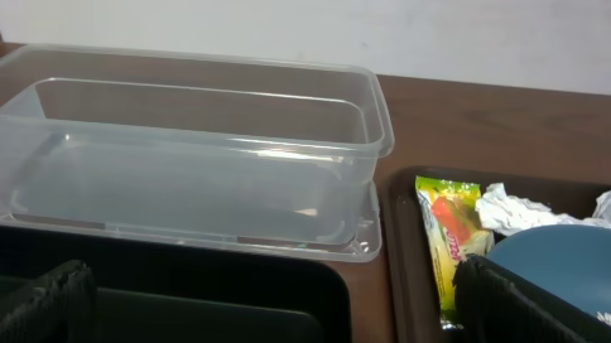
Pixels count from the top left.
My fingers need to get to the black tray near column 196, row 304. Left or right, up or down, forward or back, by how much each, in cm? left: 5.0; down: 14.6; forward: 12.1
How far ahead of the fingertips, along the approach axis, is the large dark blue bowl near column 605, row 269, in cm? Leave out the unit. 13.5
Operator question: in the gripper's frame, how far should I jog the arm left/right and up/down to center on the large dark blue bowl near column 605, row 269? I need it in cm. right: 22.4; down: 12.9
